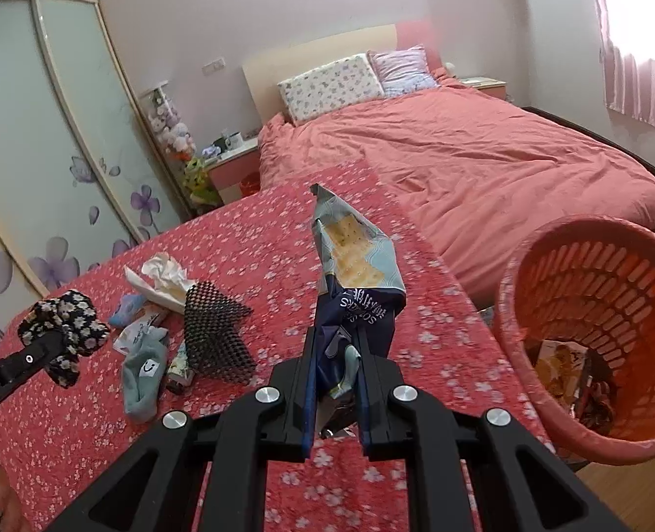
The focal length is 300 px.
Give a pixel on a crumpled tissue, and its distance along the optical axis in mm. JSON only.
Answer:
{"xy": [163, 276], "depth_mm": 306}

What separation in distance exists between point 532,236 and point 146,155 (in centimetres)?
232.2

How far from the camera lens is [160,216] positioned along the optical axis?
73.39 inches

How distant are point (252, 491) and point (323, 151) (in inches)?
52.90

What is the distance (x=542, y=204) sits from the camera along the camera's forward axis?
616 mm

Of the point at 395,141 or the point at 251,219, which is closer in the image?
the point at 251,219

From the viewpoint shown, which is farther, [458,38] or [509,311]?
[458,38]

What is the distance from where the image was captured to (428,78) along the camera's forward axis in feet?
5.796

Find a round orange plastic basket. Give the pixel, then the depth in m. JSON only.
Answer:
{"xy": [524, 285], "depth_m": 0.268}

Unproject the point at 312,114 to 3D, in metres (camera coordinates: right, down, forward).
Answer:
(-0.102, -0.968, 1.775)

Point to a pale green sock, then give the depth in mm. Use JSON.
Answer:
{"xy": [142, 374], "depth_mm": 234}

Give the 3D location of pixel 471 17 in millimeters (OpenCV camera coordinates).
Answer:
(1191, -2092, 1688)

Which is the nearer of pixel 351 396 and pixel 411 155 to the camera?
pixel 351 396

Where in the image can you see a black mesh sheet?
[214,334]

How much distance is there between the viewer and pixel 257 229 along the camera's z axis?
0.410 m

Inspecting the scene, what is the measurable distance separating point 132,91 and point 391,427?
8.417ft

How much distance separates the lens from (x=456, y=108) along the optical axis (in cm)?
133.2

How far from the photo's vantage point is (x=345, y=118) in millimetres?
1630

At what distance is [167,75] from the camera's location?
1676 mm

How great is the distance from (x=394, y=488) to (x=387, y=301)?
124 millimetres

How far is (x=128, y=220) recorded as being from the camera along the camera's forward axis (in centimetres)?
147.2
